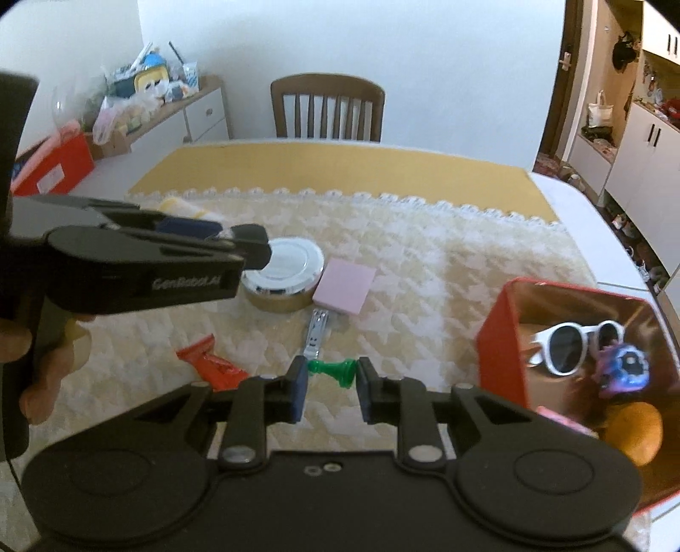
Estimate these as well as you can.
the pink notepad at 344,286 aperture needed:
4.1cm.
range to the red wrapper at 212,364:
21.0cm.
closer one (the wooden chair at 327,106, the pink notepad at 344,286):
The pink notepad.
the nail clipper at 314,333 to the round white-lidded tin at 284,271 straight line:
5.9cm.
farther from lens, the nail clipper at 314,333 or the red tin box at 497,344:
The nail clipper.
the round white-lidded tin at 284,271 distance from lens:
26.5cm.
